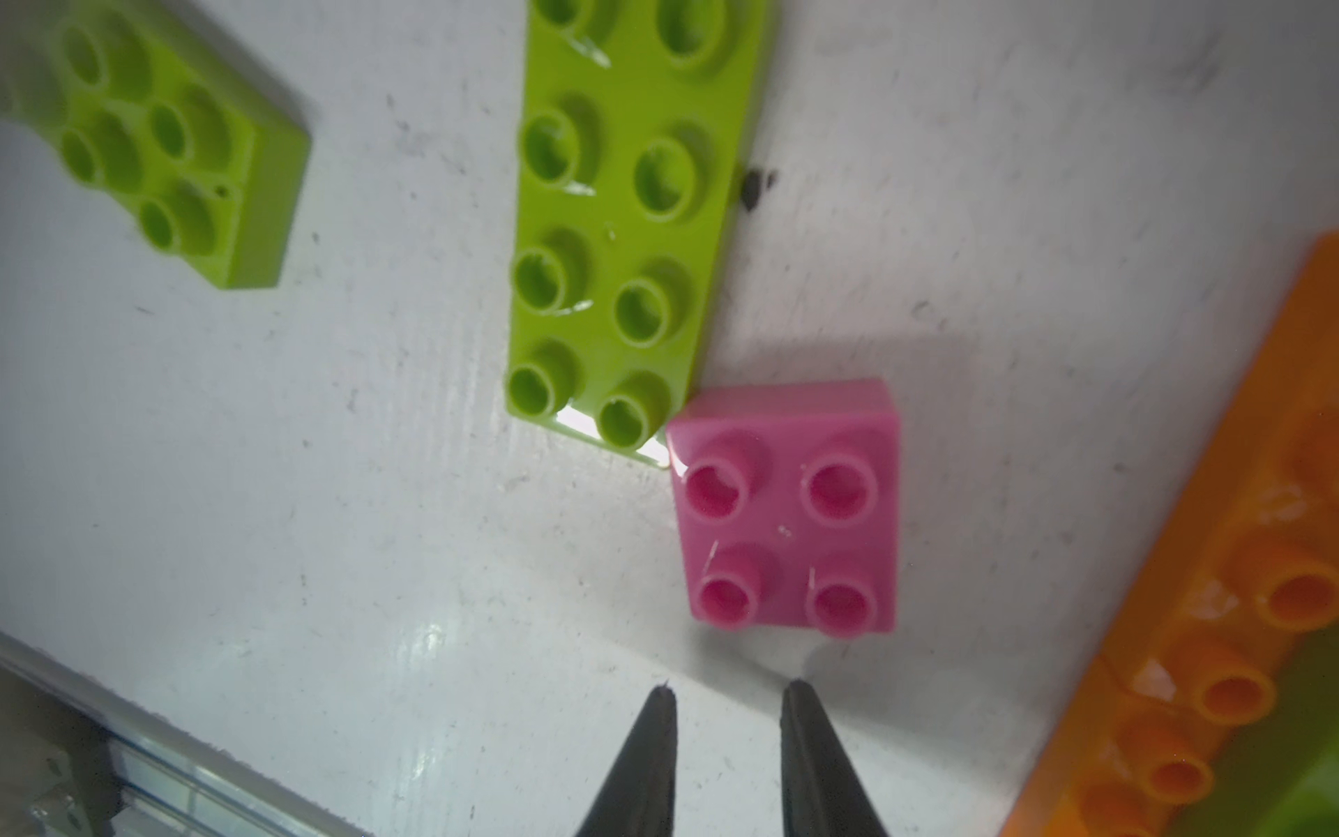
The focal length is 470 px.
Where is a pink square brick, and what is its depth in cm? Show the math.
Pixel: (787, 508)
Opposite edges: (677, 518), (898, 506)
Span in the image = √((898 - 677)² + (518 - 506)²) = 221 px
Actual span ≈ 3.3 cm
Distance = focal length · actual span / span in the image = 470 · 3.3 / 221 = 7.0 cm
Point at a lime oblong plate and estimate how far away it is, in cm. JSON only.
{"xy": [624, 218], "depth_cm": 7.0}
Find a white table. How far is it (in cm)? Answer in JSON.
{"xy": [291, 508], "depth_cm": 11.5}
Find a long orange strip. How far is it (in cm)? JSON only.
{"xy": [1230, 615], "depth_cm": 6.5}
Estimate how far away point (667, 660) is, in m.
0.101
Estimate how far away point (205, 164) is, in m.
0.080
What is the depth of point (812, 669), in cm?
9.3
